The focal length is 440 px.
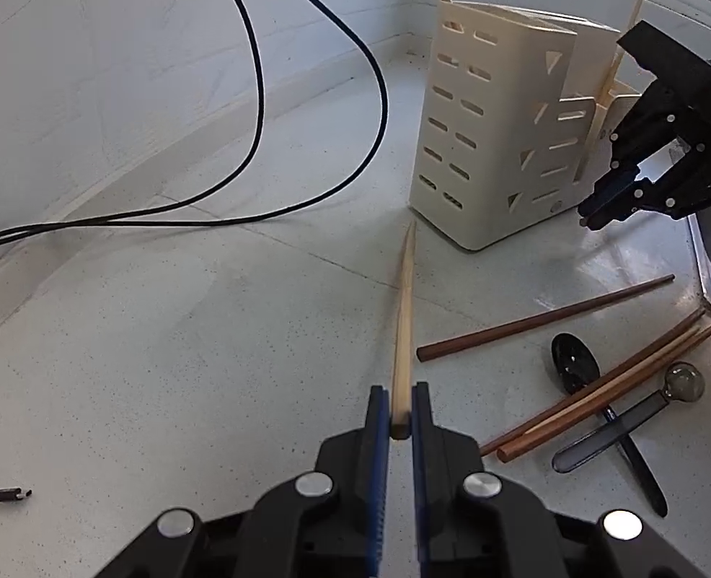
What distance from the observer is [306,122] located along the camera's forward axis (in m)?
0.47

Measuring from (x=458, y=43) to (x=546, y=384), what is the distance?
0.22 metres

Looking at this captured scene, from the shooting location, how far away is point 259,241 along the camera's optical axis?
1.055 ft

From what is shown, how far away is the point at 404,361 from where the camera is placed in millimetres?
140

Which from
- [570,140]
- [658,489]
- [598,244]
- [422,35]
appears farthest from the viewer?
[422,35]

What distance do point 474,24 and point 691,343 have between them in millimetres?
267

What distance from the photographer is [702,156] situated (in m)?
0.21

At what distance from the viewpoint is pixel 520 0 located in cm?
57.1

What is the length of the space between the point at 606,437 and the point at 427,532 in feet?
0.59

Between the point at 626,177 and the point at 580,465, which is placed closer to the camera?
the point at 580,465

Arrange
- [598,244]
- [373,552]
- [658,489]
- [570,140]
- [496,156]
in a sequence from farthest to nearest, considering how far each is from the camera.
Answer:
1. [598,244]
2. [570,140]
3. [496,156]
4. [658,489]
5. [373,552]

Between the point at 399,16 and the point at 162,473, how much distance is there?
28.91 inches

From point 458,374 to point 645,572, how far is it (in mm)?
199

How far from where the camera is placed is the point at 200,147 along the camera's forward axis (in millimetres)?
393

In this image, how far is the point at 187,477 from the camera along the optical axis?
19.6 cm

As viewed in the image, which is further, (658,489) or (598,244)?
(598,244)

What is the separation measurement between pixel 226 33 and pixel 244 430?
357mm

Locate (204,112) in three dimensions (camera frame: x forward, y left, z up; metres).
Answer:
(0.392, 0.150, 0.171)

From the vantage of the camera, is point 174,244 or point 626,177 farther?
point 174,244

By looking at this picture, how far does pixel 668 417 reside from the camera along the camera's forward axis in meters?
0.22

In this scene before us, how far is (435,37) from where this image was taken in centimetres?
25.3

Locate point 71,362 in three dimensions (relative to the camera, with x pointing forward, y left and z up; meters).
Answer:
(0.237, 0.181, -0.045)

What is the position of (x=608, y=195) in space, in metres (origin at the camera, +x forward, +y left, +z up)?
(0.282, -0.183, 0.069)
